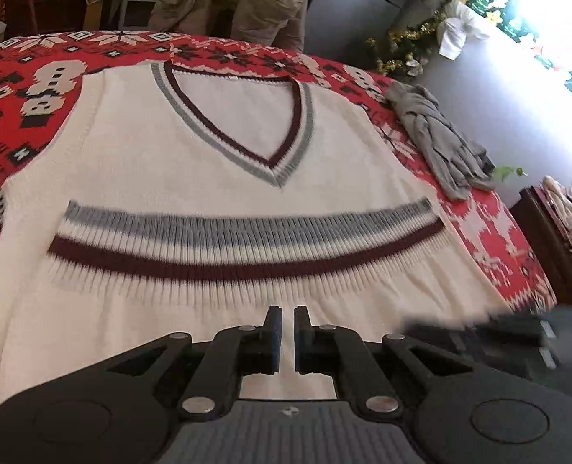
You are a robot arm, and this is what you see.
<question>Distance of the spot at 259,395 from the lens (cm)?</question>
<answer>15.5</answer>
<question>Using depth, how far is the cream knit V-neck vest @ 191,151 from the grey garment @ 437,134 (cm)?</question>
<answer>38.0</answer>
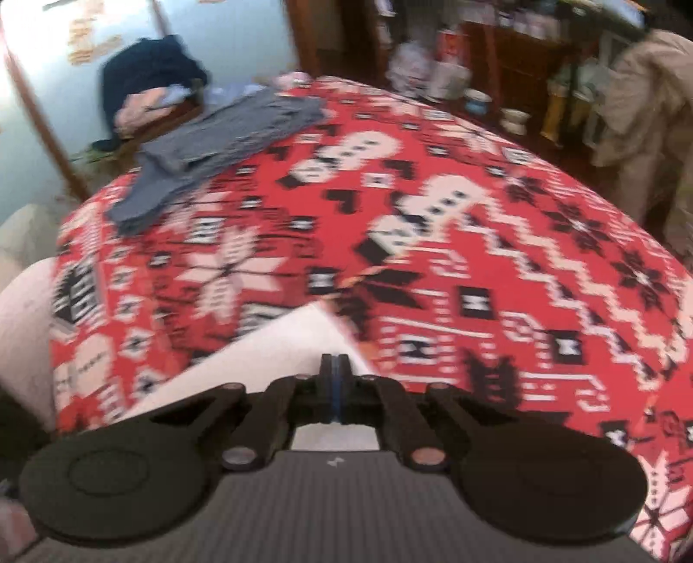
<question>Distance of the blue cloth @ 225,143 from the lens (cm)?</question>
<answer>33.3</answer>
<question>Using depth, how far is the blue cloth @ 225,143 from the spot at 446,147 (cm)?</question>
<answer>24.9</answer>
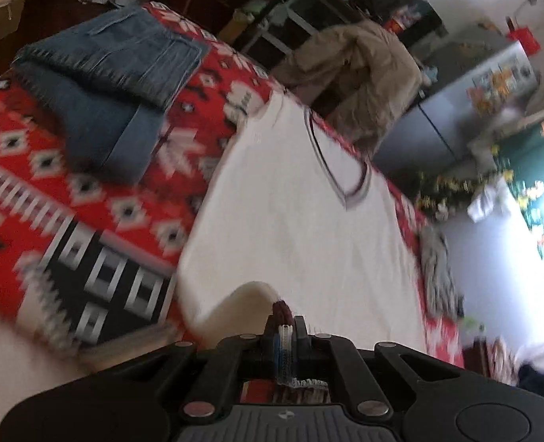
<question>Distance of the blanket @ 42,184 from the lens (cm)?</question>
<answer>17.9</answer>
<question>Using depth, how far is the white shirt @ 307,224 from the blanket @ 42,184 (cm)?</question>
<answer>29.6</answer>
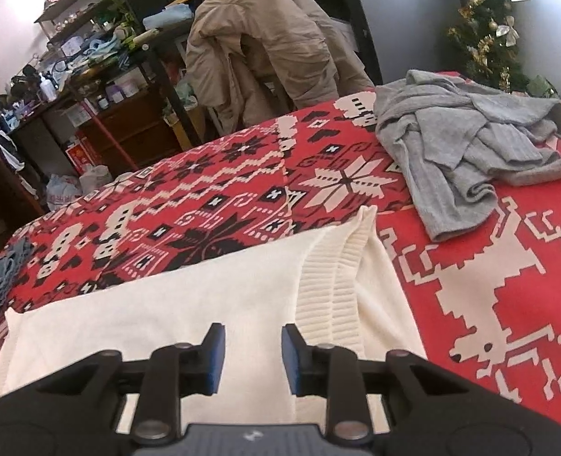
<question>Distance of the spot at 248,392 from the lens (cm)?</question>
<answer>17.7</answer>
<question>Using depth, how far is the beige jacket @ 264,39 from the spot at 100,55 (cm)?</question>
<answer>107.7</answer>
